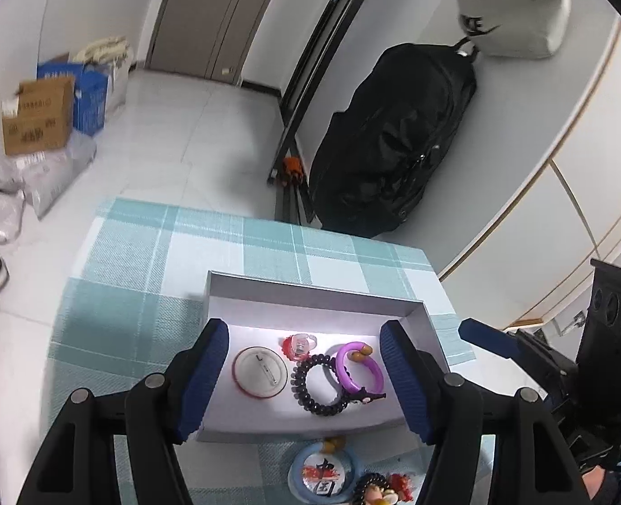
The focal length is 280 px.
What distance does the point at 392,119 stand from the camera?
0.414 m

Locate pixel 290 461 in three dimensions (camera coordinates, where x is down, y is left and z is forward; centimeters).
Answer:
(14.3, 1.3, 15.0)

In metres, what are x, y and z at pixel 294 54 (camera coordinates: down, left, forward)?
(-1.611, 0.120, 1.848)

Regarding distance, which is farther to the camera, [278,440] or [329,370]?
[329,370]

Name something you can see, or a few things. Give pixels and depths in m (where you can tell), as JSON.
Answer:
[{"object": "blue-rimmed badge", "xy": [324, 475], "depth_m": 0.145}, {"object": "teal plaid cloth", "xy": [132, 274], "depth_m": 0.195}, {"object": "white box", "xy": [317, 293], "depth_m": 0.194}, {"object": "black bead bracelet", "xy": [317, 385]}, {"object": "red charm", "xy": [299, 346], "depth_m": 0.208}, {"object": "round white badge", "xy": [259, 372], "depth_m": 0.188}]

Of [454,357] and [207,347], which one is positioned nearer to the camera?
[207,347]

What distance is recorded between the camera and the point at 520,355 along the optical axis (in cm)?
15.3

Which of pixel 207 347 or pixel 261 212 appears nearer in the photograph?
pixel 207 347

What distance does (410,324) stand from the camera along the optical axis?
233 mm

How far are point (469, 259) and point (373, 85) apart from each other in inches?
14.98

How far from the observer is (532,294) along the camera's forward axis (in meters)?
0.727

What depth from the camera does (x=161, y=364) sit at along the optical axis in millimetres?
161

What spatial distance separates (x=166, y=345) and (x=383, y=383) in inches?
7.11

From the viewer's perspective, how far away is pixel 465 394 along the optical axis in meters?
0.064

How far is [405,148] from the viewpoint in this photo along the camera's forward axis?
0.425m

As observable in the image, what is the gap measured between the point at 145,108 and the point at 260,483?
1.671 metres

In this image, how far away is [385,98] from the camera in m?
0.432

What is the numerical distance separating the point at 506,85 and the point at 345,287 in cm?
46.0
